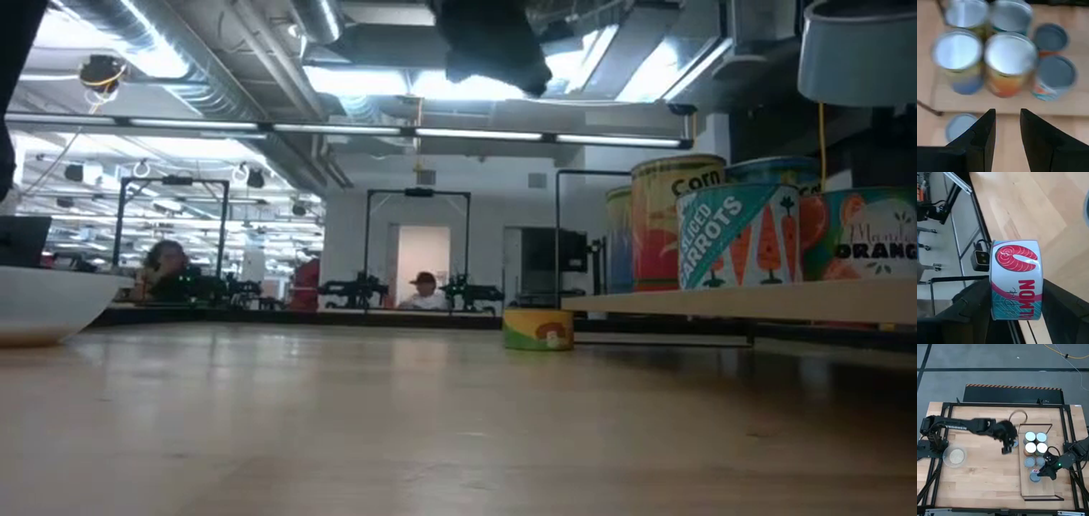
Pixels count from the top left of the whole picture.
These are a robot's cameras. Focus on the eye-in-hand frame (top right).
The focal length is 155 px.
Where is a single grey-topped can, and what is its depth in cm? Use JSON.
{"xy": [958, 128], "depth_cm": 28.8}
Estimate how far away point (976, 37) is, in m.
0.219
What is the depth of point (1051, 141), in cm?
6.3
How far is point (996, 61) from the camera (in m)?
0.209
